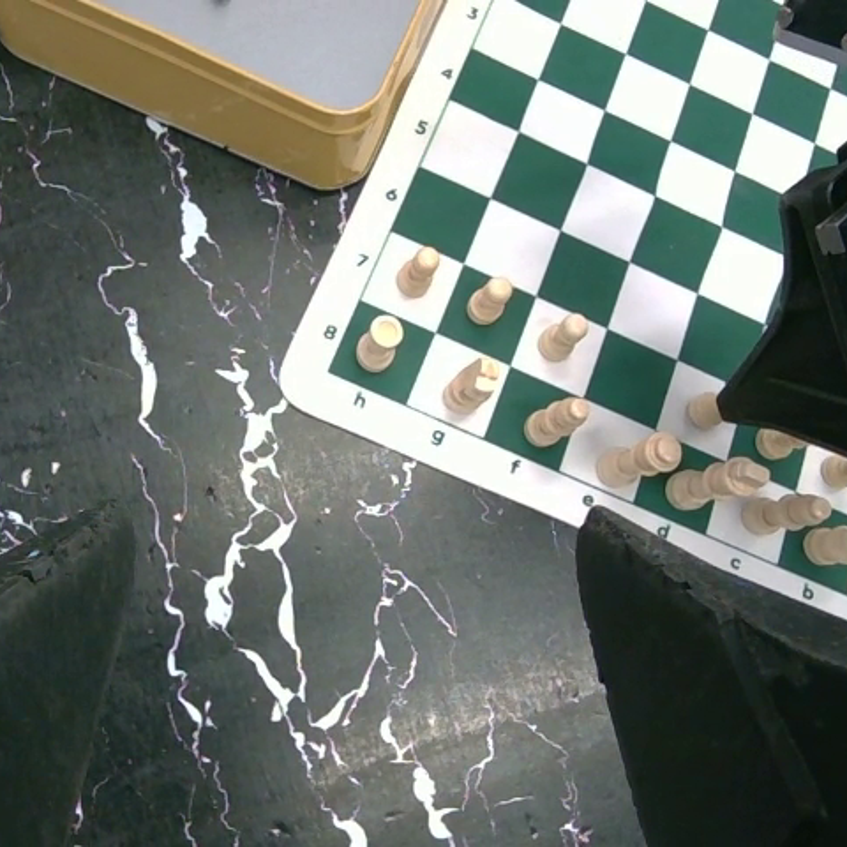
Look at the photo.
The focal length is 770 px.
Report the depth value at the pawn located at (563, 334). Answer in inches. Answer in a sentence.
Answer:
I'd estimate 13.0 in.
Going 20 in along the direction the fingers point: short of the board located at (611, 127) still? Reply YES or NO.
Answer:
NO.
The board, left or right of the fingertips, and how much (inches)? Tell me briefly.
Answer:
Maybe 4.9 in right.
